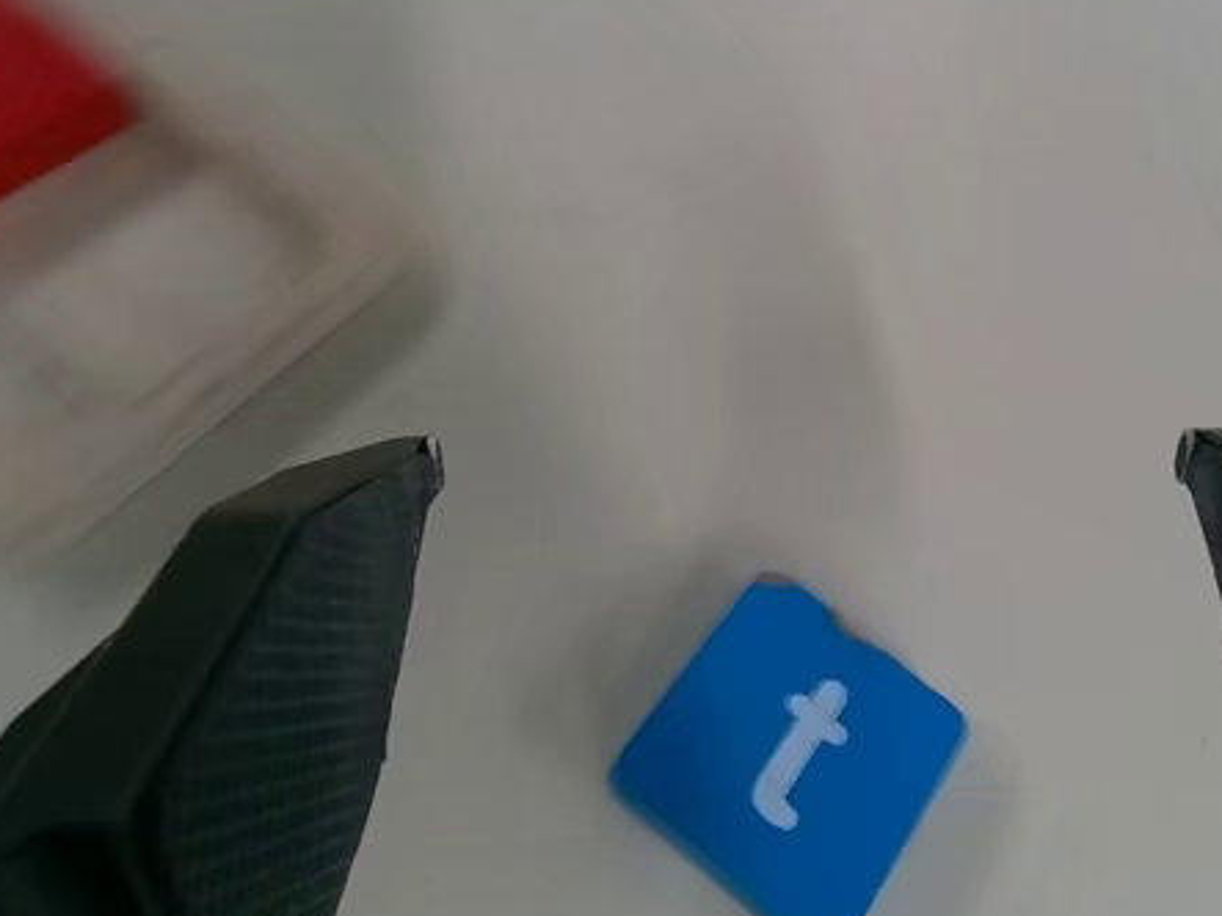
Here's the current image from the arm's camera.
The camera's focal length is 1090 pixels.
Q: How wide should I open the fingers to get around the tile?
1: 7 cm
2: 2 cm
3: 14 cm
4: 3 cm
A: 4
